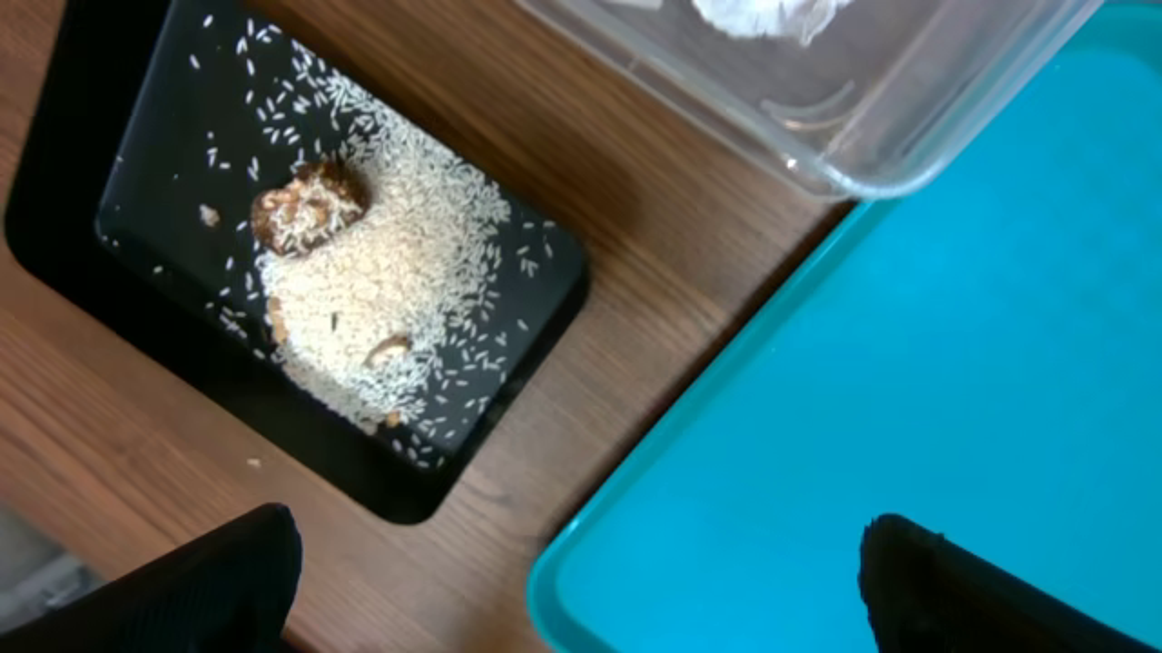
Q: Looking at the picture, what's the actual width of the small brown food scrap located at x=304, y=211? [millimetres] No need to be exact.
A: 32 mm.
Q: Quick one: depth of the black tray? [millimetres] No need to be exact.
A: 331 mm.
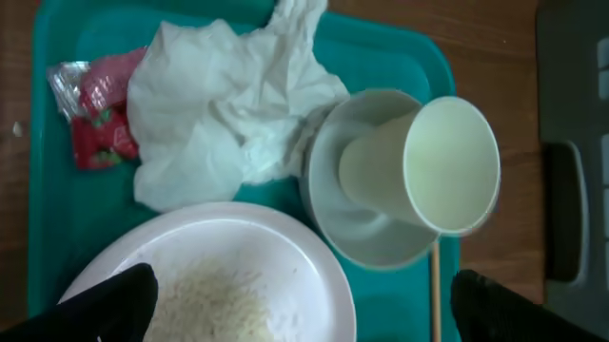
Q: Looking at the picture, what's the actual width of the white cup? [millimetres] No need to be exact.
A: 89 mm.
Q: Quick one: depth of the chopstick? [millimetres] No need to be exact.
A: 280 mm.
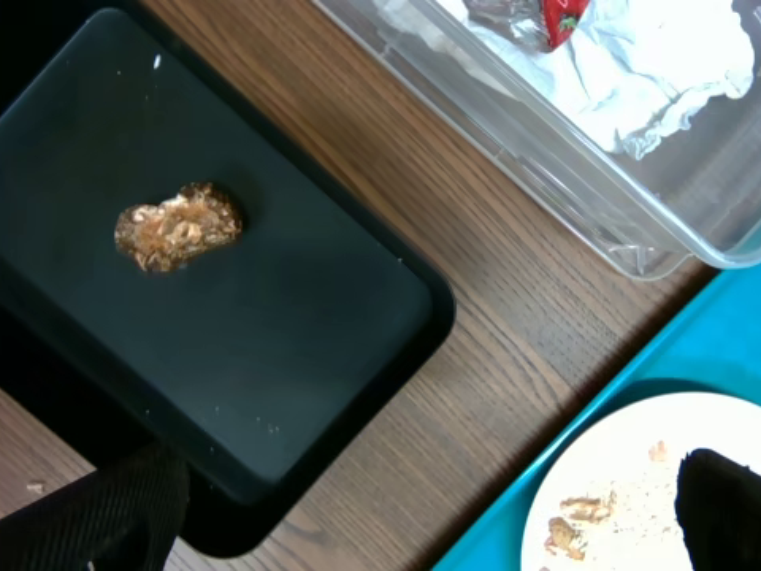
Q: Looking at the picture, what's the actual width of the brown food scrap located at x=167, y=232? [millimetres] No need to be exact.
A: 33 mm.
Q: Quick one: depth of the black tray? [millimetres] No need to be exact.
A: 296 mm.
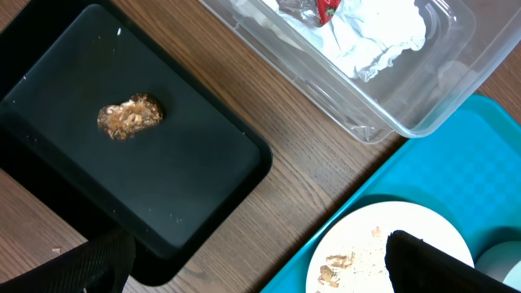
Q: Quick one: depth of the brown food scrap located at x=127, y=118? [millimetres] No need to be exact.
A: 272 mm.
